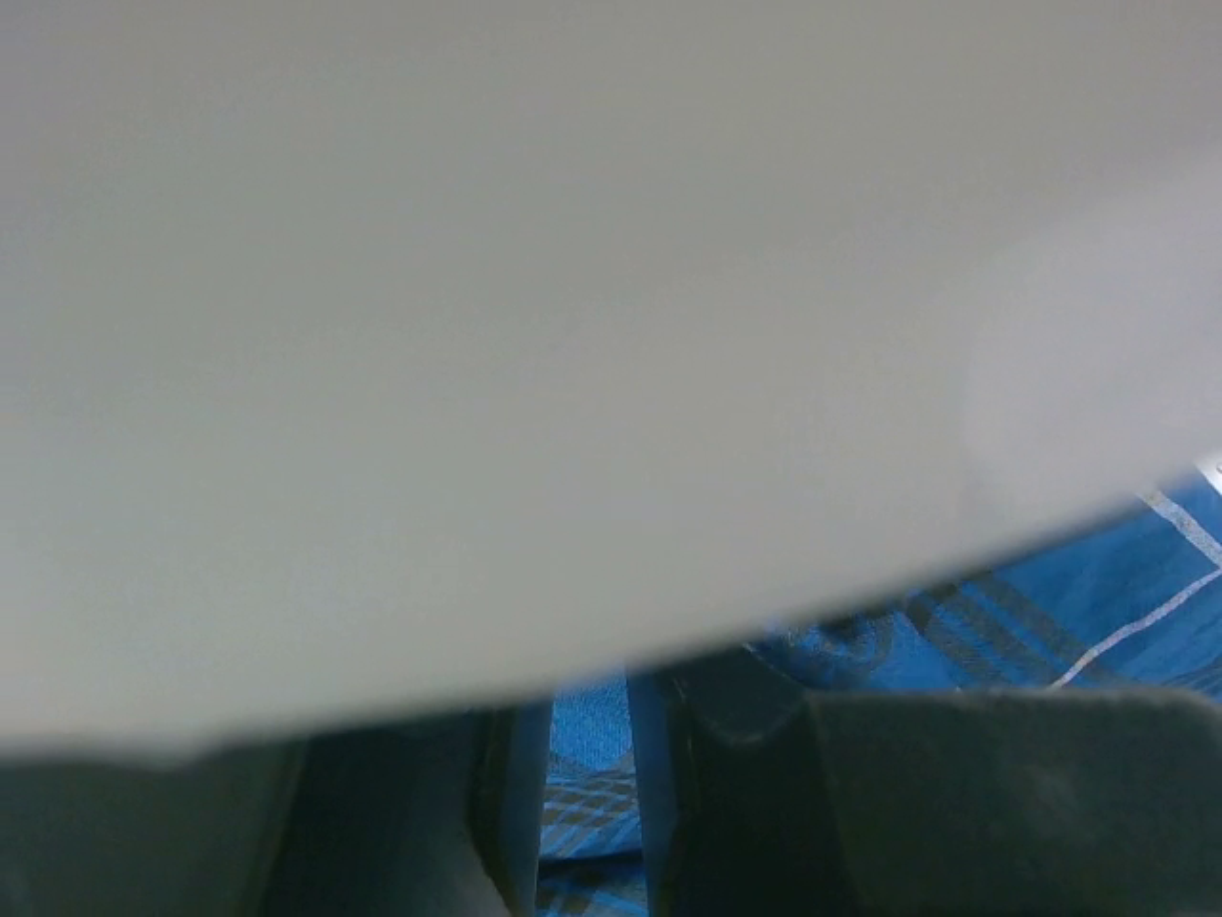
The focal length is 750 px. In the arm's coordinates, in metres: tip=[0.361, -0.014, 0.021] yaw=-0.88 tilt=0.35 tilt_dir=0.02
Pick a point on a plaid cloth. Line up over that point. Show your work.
Plaid cloth: pixel (1117, 606)
Where the gripper would land: (586, 548)
Error right in the picture ≈ 0.134 m
Error up in the picture ≈ -0.034 m
Picture right, in the arm's axes = (cos(yaw), sin(yaw)) = (cos(-0.88), sin(-0.88)) = (0.637, -0.771)
Picture up, in the arm's axes = (-sin(yaw), cos(yaw)) = (0.771, 0.637)
Move = error right × picture right + error up × picture up = 0.134 × (0.637, -0.771) + (-0.034) × (0.771, 0.637) = (0.059, -0.125) m
New position = tip + move = (0.361, -0.014) + (0.059, -0.125) = (0.420, -0.139) m
Distance to move = √(0.059² + (-0.125)²) = 0.138 m
Lined up to begin with (within 0.02 m)? 0.138 ≥ 0.02, so no
